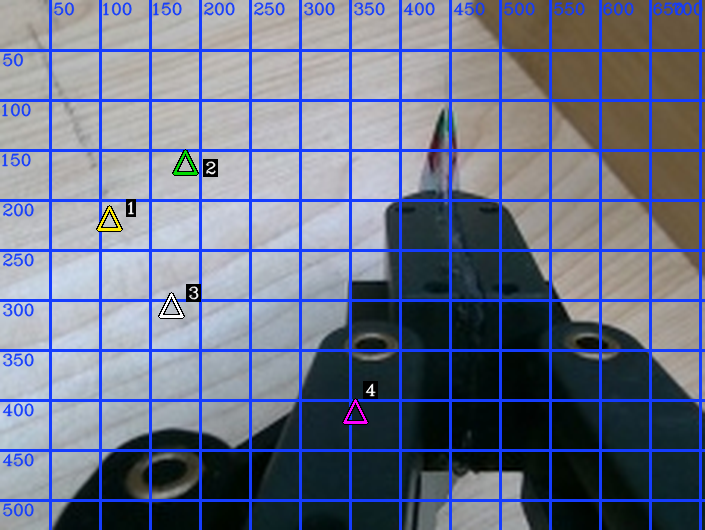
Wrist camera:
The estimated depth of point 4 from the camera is 6.7 centimetres.
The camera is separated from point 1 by 18.3 centimetres.
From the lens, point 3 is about 17.2 centimetres away.
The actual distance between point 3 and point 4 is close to 11.6 centimetres.
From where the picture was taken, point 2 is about 19.4 centimetres away.
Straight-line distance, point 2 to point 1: 2.8 centimetres.
